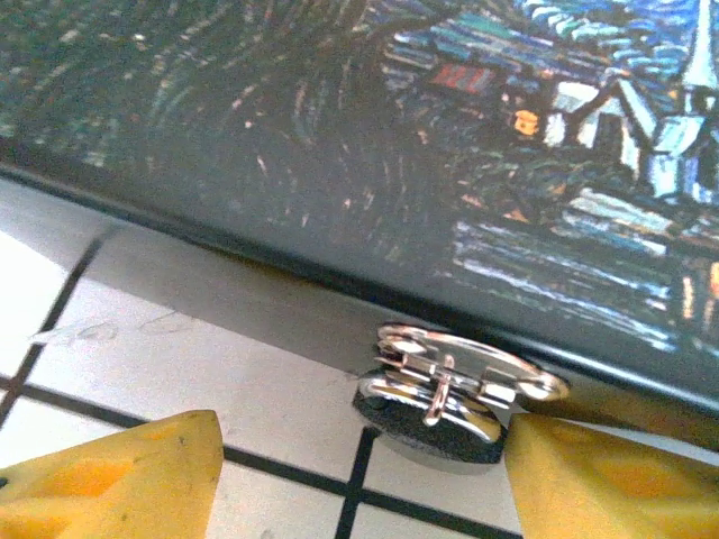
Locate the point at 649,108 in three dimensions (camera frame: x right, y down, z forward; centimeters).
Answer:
(4.9, -2.7, 7.3)

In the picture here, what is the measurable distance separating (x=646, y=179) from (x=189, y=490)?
0.305 feet

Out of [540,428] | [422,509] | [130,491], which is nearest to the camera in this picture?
[130,491]

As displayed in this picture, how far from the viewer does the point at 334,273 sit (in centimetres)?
6.2

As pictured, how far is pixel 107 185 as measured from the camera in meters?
0.064

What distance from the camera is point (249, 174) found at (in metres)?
0.066

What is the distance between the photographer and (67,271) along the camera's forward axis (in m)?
0.136

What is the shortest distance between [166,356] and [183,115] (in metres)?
0.083

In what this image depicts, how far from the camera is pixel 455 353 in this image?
0.065 m

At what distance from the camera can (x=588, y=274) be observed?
2.55 inches

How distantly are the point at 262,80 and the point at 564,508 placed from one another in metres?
0.082

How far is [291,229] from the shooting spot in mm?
63

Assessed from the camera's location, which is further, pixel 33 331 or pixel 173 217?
pixel 33 331

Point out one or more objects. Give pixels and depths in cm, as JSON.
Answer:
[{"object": "padlock", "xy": [440, 407], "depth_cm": 7.3}]

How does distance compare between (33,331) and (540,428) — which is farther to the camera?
(33,331)

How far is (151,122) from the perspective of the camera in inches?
2.62

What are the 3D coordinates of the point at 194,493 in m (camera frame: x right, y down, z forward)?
(-0.030, 0.041, 0.081)

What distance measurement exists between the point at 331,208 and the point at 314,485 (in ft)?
0.279
